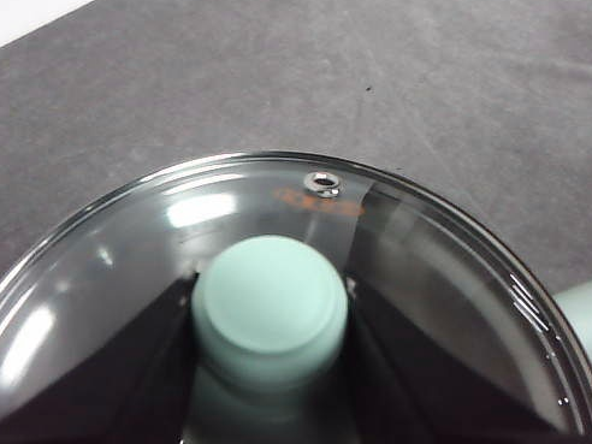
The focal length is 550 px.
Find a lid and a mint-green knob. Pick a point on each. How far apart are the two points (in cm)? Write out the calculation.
Lid: at (406, 250), depth ≈ 16.6 cm
Mint-green knob: at (268, 300), depth ≈ 10.3 cm
Difference across the image ≈ 4.2 cm
Depth difference = 16.6 - 10.3 = 6.3 cm
Distance = √(difference across the image² + depth difference²) = √(4.2² + 6.3²) = 7.6 cm
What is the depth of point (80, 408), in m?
0.073
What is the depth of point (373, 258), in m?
0.166
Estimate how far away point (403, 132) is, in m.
0.408
